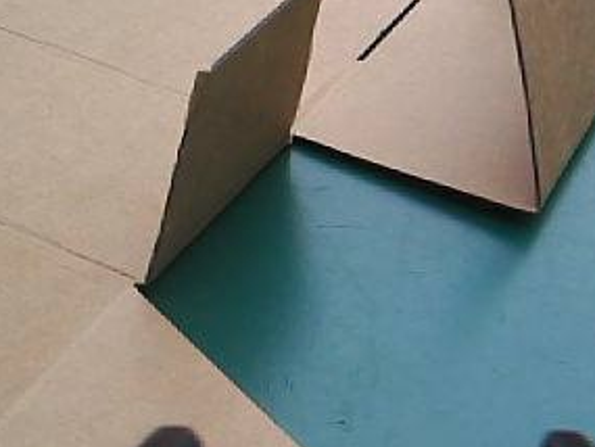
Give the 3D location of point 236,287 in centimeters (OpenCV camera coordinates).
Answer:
(-2.0, 2.2, 35.0)

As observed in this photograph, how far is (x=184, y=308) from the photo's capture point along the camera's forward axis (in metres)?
0.342

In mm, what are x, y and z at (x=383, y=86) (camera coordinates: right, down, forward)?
(36, -58, 436)

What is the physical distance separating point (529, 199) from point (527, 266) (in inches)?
1.37

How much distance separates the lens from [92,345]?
328 millimetres

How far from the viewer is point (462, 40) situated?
46.3 cm

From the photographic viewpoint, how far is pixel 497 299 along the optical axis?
35.0cm

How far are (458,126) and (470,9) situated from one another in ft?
0.294

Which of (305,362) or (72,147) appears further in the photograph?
(72,147)

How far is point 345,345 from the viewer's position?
0.333m

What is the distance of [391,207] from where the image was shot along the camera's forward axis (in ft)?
1.250

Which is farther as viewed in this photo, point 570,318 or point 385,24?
point 385,24

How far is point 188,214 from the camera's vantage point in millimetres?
348

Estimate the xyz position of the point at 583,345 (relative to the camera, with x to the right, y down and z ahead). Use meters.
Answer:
(0.095, 0.040, 0.336)

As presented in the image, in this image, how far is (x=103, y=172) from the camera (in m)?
0.388

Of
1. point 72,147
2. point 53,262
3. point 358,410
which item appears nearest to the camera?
point 358,410

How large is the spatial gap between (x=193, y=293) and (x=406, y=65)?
16.0 cm

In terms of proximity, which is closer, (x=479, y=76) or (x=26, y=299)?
(x=26, y=299)

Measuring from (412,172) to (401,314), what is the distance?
7.3 cm

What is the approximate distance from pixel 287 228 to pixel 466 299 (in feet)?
0.229

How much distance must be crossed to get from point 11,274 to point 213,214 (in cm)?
7.1

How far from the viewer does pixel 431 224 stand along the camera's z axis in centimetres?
37.5

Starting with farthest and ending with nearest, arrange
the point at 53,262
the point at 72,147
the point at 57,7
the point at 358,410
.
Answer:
1. the point at 57,7
2. the point at 72,147
3. the point at 53,262
4. the point at 358,410
